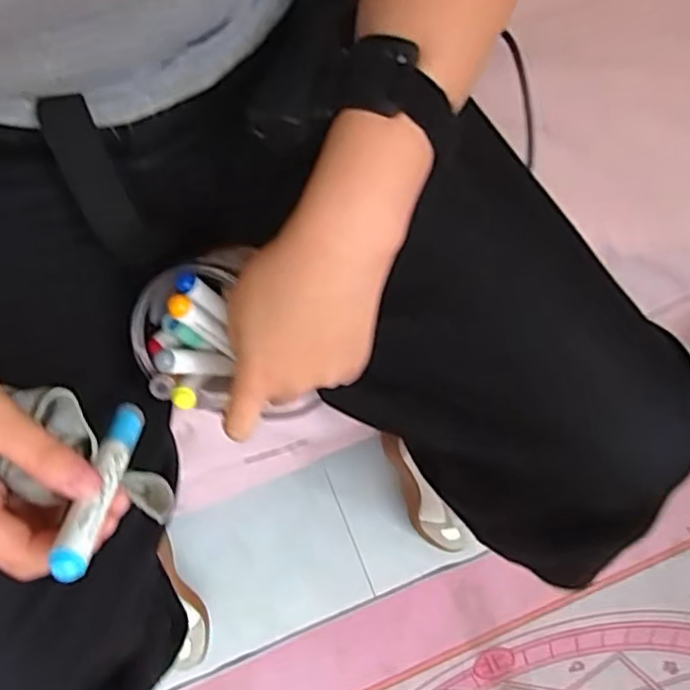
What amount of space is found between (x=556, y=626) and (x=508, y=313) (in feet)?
2.185

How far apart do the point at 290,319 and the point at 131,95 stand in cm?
15.2

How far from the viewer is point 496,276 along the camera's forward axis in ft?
1.402

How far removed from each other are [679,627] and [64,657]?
852 millimetres

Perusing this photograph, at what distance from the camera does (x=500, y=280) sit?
427mm

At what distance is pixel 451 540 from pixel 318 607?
0.693 feet

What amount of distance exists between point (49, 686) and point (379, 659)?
1.974 ft

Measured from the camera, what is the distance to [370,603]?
0.909m

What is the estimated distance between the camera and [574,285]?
0.445 meters

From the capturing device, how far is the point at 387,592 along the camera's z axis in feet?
2.997

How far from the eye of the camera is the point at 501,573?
894mm

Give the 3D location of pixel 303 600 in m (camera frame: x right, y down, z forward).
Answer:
(-0.060, 0.365, 0.907)

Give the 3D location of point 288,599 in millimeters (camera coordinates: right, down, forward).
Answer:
(-81, 363, 904)

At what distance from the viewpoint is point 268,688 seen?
34.13 inches

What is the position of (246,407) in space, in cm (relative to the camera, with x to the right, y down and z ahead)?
(-5.9, 3.9, 39.3)

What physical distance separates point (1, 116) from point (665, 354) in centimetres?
41.6

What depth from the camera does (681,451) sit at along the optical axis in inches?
16.53

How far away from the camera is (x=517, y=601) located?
88.1 cm
